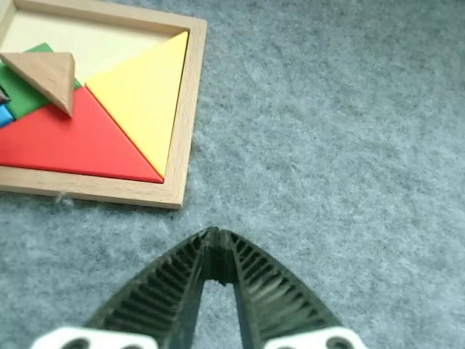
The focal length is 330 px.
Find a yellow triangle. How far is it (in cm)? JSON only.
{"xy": [138, 92], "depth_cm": 17.6}
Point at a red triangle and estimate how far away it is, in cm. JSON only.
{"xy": [83, 145], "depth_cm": 16.0}
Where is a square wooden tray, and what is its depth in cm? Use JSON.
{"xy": [117, 17], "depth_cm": 19.5}
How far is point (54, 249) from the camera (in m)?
0.149
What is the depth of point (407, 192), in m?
0.192
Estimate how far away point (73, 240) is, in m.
0.151
